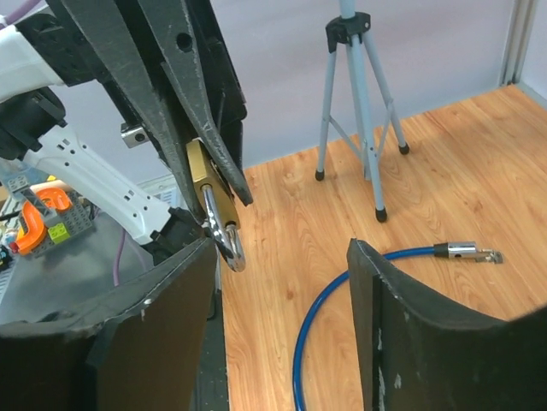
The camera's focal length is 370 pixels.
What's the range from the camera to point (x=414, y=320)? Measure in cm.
6.4 centimetres
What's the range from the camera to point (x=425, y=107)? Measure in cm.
85.9 centimetres
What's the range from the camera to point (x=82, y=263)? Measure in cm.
77.9 centimetres
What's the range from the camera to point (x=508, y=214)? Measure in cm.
58.3 centimetres
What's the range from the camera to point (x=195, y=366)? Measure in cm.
12.2 centimetres
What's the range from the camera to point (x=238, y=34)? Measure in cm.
68.6 centimetres
